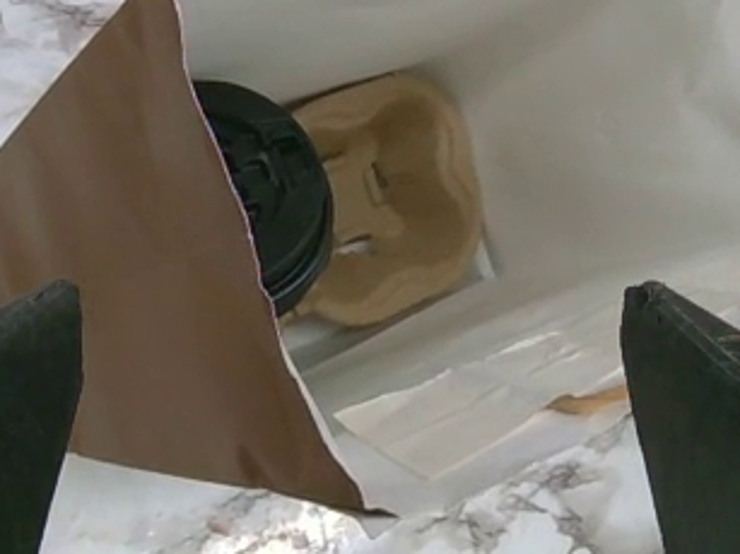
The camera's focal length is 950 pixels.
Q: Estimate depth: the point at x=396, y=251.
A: 465 mm
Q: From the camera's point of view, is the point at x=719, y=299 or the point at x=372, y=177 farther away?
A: The point at x=372, y=177
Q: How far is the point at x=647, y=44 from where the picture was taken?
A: 341 mm
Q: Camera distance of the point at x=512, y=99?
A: 423 mm
